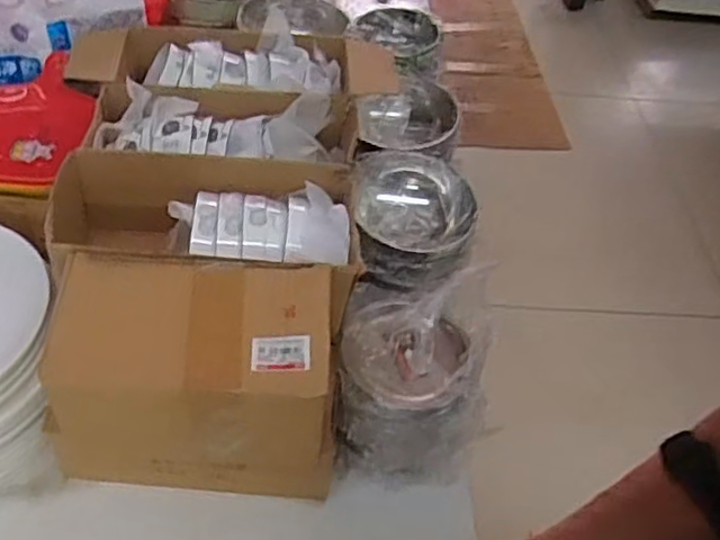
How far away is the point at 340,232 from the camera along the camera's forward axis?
2.240ft

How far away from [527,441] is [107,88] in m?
1.253

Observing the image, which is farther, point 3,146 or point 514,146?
point 514,146

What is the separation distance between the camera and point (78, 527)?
71.8cm

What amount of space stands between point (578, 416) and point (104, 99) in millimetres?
1307

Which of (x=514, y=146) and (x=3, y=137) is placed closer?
(x=3, y=137)

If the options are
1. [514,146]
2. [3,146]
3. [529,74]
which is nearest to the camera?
[3,146]

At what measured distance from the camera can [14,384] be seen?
26.12 inches

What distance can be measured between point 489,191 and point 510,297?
0.321 meters

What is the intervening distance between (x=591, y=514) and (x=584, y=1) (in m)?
2.404

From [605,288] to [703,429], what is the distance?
1295 mm

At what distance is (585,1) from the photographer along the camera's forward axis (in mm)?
2537

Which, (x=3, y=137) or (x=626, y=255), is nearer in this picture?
(x=3, y=137)

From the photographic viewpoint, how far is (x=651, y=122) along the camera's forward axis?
2303 mm

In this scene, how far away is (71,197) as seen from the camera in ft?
2.476

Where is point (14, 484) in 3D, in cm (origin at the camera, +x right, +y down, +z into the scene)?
(-34.0, 21.1, 72.0)

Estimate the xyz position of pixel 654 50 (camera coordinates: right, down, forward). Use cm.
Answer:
(96.3, -72.3, 250.0)

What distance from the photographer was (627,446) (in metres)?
1.737

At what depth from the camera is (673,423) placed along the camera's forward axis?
174.0cm

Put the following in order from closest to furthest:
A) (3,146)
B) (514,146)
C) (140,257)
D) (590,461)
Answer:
(140,257)
(3,146)
(590,461)
(514,146)

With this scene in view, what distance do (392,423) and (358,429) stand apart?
35mm

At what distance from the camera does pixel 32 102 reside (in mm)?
863

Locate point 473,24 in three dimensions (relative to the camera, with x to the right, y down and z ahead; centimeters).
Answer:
(36.3, -79.3, 241.2)
